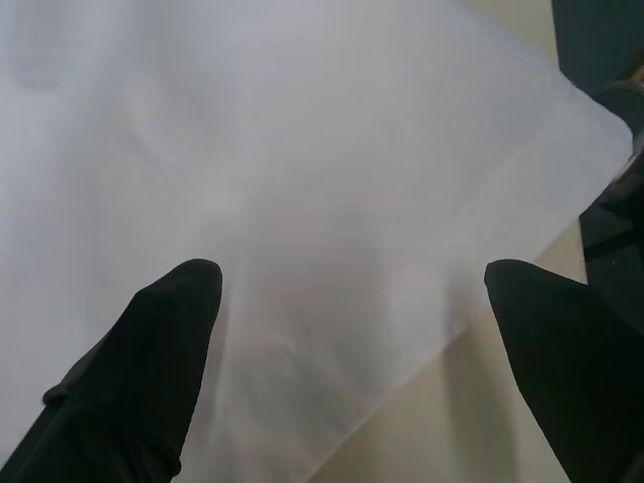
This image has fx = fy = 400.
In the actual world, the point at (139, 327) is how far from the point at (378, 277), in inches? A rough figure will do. 3
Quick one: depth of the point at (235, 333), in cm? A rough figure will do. 12
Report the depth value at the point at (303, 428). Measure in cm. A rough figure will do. 11
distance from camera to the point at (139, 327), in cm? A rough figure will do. 6
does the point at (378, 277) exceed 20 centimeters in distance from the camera No
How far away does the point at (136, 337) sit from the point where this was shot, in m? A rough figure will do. 0.06
